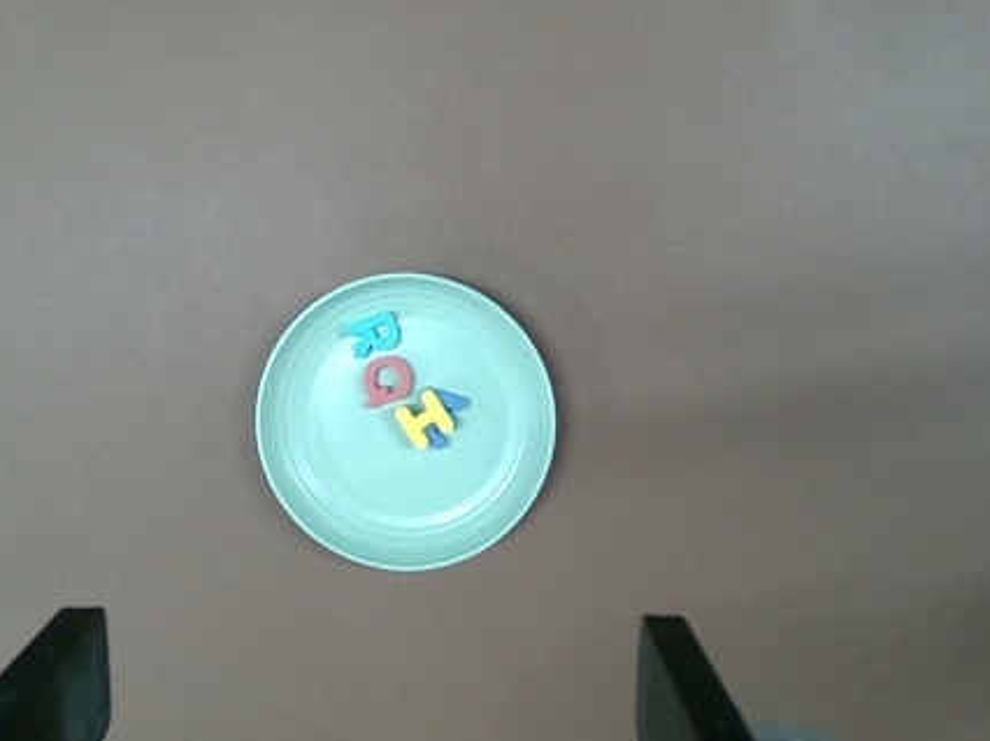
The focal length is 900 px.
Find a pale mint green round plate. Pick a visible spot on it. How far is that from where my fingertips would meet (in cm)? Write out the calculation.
Where the fingertips would meet: pixel (375, 661), depth ≈ 16.4 cm
Pale mint green round plate: pixel (396, 507), depth ≈ 61.9 cm
Forward = object depth - fingertip depth = 61.9 - 16.4 = 45.5 cm
Right of the fingertips ≈ -1.5 cm
Down from the fingertips ≈ 6.6 cm
Distance = sqrt(forward^2 + right^2 + down^2) = sqrt(45.5^2 + (-1.5)^2 + 6.6^2) = 46.0 cm
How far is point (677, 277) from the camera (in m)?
0.608
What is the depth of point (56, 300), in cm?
62.8
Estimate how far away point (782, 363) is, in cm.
60.8
